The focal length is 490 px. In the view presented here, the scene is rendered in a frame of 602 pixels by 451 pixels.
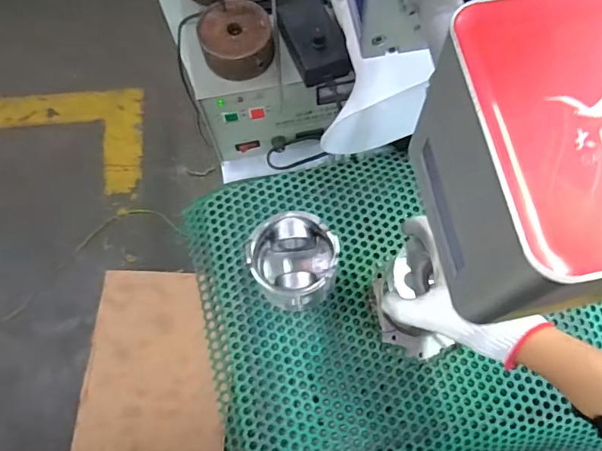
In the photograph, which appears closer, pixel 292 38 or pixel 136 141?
pixel 292 38

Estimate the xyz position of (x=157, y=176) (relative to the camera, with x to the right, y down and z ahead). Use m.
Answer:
(-0.443, -0.149, 1.566)

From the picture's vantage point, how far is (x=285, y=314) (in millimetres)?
554

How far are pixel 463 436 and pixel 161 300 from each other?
1.044m

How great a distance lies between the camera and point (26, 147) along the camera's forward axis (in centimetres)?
154.8

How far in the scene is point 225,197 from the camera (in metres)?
0.612

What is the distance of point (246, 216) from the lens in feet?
1.959

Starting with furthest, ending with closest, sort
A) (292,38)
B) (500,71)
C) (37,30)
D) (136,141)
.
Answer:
(37,30)
(136,141)
(292,38)
(500,71)

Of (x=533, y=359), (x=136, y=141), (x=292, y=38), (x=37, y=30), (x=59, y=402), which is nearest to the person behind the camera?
(x=533, y=359)

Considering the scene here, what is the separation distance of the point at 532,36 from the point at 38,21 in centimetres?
193.4

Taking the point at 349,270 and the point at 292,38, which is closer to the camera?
the point at 292,38

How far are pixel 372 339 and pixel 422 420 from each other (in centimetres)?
10.1

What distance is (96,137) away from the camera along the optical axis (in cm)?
157.7

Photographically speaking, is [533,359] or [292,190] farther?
[292,190]

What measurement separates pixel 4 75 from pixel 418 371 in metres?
1.595

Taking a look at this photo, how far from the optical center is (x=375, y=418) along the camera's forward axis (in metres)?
0.506

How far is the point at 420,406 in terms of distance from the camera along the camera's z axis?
50.9 cm

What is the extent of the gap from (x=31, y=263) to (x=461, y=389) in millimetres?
1243

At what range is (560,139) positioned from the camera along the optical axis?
174mm

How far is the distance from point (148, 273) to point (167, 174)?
357mm

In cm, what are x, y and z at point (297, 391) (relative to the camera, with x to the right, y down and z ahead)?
(-0.3, 18.2, 52.1)

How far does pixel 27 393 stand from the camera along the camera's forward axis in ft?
4.379

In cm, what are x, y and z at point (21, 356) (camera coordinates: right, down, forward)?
(-74.5, 35.6, 134.7)
